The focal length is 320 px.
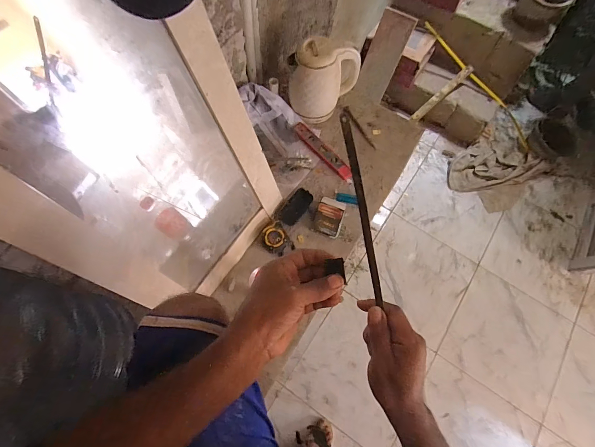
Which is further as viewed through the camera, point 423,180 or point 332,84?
point 423,180

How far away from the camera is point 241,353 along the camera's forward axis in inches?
11.83

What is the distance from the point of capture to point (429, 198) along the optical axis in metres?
1.671

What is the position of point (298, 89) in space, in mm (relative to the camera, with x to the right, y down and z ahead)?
(2, -353, 833)

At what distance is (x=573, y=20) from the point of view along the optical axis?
1.823 metres

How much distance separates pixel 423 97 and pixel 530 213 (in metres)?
0.823

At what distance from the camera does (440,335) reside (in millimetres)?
1435

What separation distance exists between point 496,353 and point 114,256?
157.7 centimetres

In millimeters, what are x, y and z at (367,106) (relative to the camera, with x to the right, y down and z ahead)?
(218, -366, 989)

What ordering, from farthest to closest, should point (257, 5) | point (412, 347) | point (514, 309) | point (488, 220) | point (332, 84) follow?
point (488, 220) → point (514, 309) → point (332, 84) → point (257, 5) → point (412, 347)

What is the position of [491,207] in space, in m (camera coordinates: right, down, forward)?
(1.008, -0.083, 1.649)

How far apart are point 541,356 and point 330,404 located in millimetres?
962

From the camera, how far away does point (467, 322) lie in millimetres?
1459

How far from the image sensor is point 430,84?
188.5cm

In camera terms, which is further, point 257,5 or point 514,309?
point 514,309

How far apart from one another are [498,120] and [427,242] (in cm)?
86.5

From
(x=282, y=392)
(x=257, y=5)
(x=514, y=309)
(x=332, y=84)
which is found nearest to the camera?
(x=257, y=5)

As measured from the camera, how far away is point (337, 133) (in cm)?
97.5

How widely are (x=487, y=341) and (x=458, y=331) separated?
0.420 feet

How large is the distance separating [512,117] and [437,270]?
99.3cm

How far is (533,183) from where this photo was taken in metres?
1.690

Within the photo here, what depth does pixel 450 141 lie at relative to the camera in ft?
5.850

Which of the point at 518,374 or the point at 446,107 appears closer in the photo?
the point at 518,374
